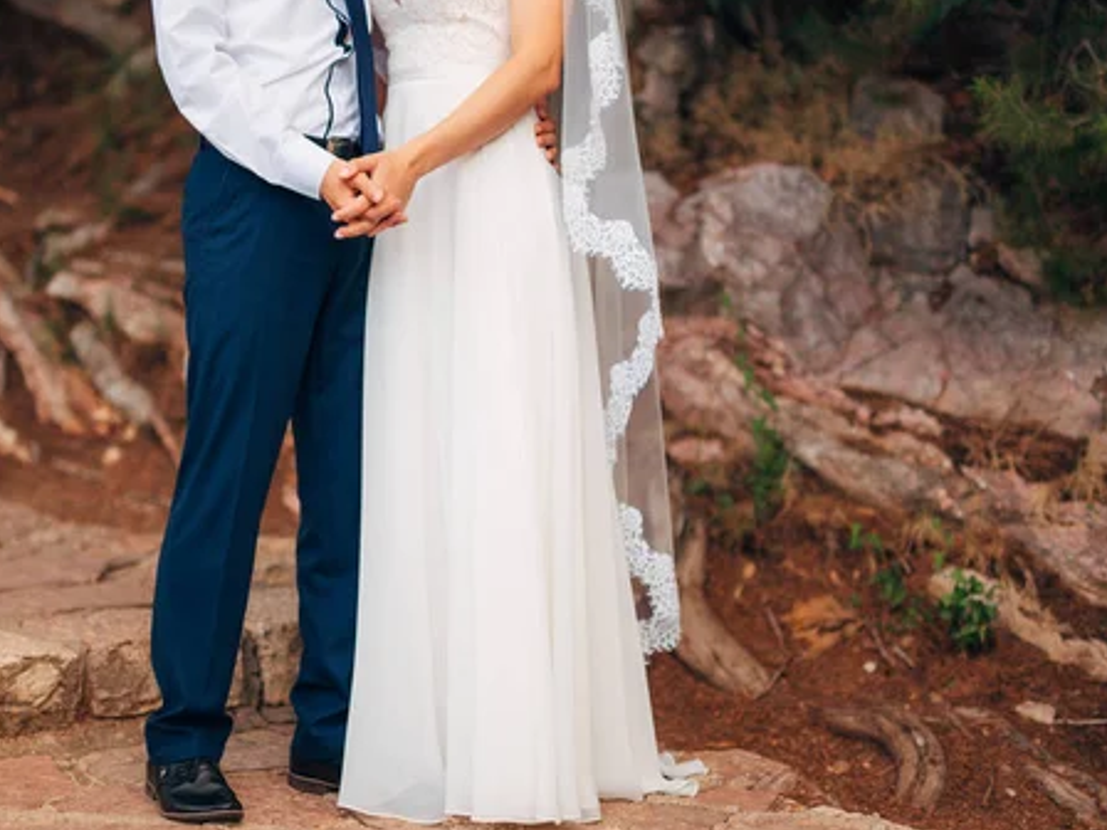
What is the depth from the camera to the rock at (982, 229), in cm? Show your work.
Opposite edges: (980, 205), (980, 247)
Physical span across the view ≈ 14.1 cm
Span in pixels = 247 − 205 = 42 px
Focal length ≈ 1580 px
Depth = focal length × physical span ÷ span in pixels = 1580 × 14.1 ÷ 42 = 530.4 cm
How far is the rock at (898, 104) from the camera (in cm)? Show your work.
Opposite edges: (850, 108), (945, 108)
Physical span across the view ≈ 33.8 cm
Span in pixels = 945 − 850 = 95 px
Depth = focal length × physical span ÷ span in pixels = 1580 × 33.8 ÷ 95 = 562.1 cm
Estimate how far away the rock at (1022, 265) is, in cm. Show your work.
Opposite edges: (994, 251), (1043, 274)
Physical span across the view ≈ 17.7 cm
Span in pixels = √((1043 − 994)² + (274 − 251)²) = 54 px
Depth = focal length × physical span ÷ span in pixels = 1580 × 17.7 ÷ 54 = 517.9 cm
